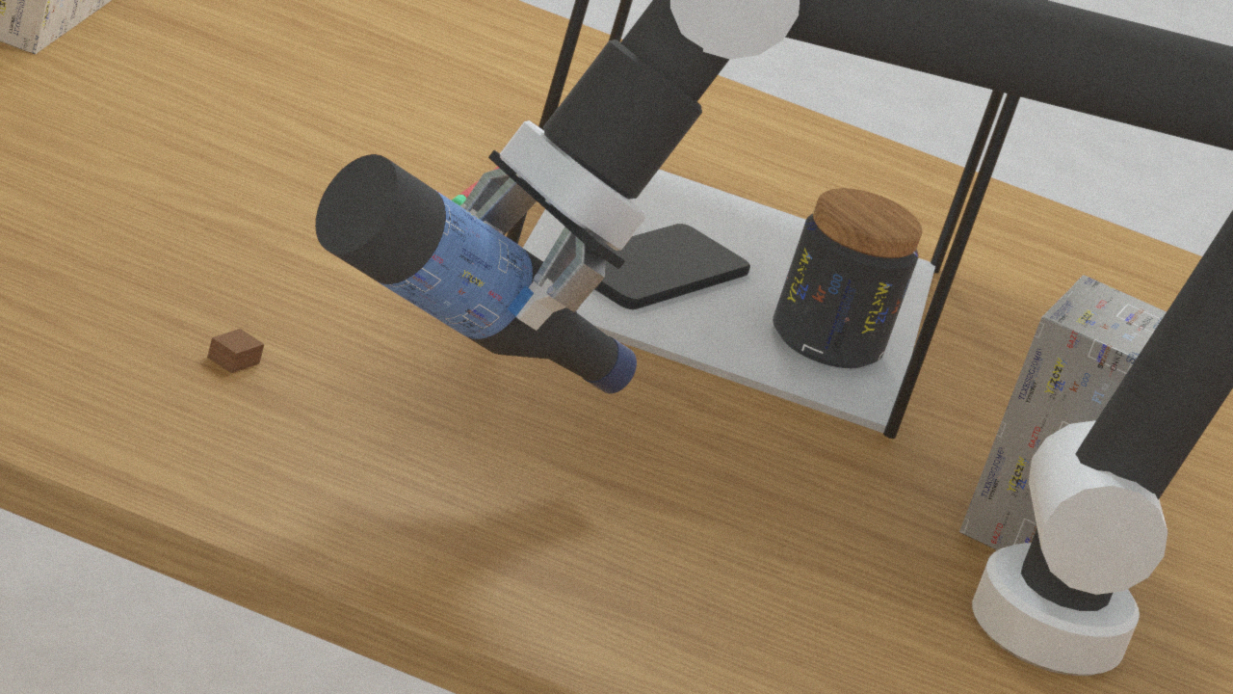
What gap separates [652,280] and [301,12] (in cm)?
43.9

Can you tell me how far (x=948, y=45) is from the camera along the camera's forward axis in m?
1.73

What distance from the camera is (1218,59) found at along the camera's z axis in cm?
171.5

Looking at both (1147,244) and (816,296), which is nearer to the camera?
(816,296)

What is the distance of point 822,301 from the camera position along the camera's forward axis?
2.08 m

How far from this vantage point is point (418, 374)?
6.385 feet

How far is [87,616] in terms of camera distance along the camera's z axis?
284.3 cm

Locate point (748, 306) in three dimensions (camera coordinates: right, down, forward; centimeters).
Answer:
(9.1, -2.8, 215.2)

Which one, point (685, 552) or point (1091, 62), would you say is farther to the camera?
point (685, 552)

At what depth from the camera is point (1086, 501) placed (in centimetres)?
179.4

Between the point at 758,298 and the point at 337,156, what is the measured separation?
0.31m

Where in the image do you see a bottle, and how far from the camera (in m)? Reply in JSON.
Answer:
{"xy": [456, 269], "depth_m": 1.725}

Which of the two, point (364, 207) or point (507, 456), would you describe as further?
point (507, 456)

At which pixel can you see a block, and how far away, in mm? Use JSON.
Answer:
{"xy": [235, 350], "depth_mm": 1879}

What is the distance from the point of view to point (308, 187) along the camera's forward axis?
7.010 feet

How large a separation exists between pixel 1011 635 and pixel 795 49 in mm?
2846

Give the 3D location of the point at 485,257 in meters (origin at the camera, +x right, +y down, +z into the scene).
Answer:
(-0.072, -0.049, 1.739)

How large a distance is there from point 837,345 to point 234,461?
475mm

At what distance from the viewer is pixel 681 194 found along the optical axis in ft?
7.50
